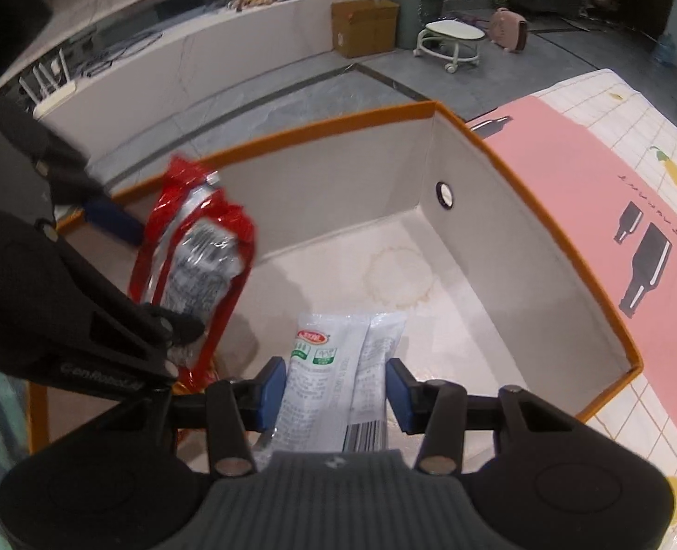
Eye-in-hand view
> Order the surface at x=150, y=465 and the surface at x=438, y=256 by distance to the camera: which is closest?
the surface at x=150, y=465
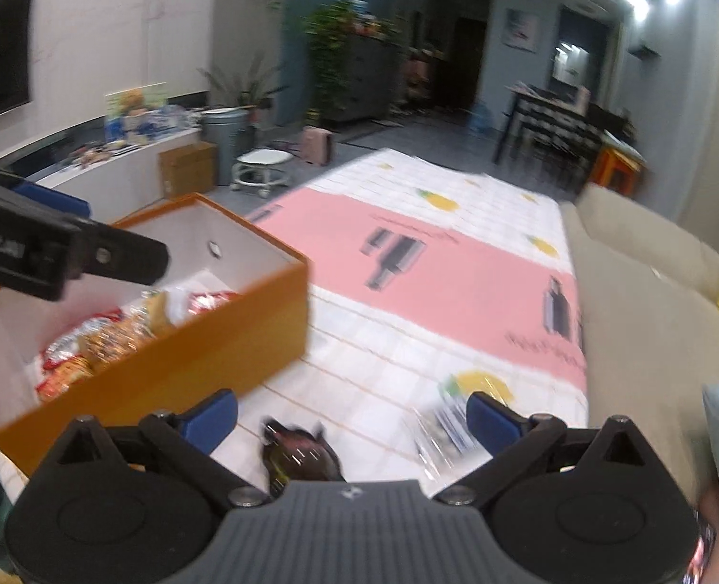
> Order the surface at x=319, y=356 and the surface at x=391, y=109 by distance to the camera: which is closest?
the surface at x=319, y=356
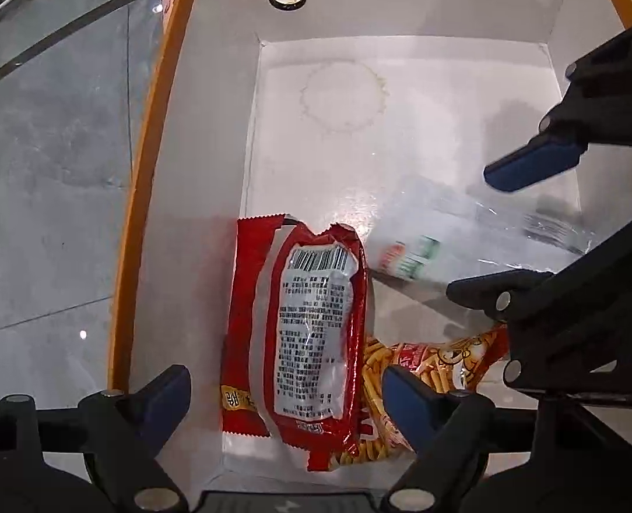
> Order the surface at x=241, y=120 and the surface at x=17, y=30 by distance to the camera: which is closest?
the surface at x=241, y=120
